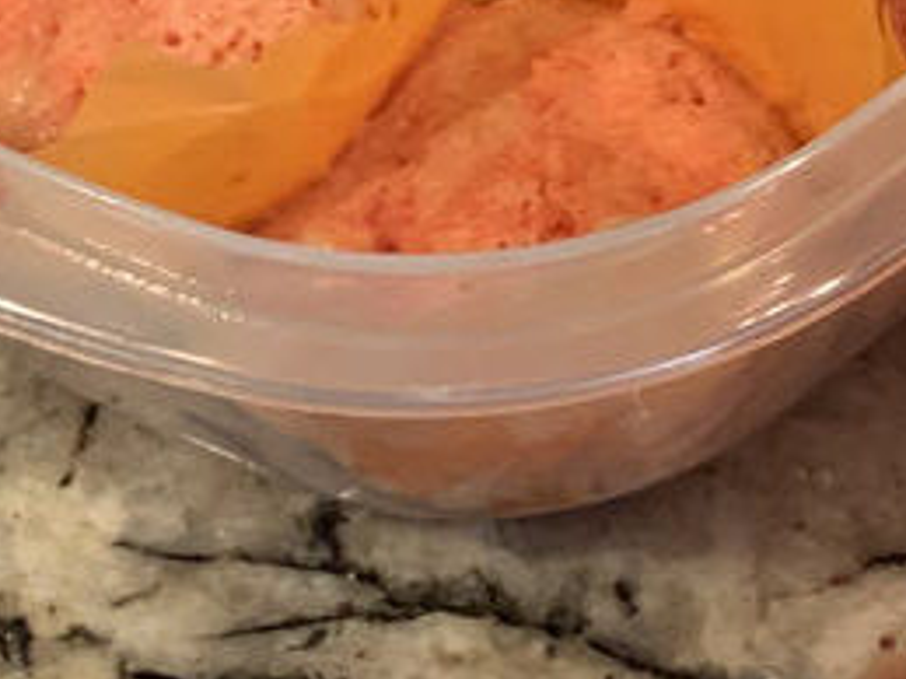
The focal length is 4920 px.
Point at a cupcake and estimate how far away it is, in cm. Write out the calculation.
Pixel: (540, 134)
Edges: (260, 225), (750, 85)
Apparent span = √((750 - 260)² + (225 - 85)²) = 510 px
Physical span ≈ 6.6 cm
Distance from the camera = focal length · physical span / apparent span = 4920 · 6.6 / 510 = 63.7 cm
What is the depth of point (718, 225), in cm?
59.7
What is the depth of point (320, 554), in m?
0.640
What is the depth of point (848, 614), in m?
0.635
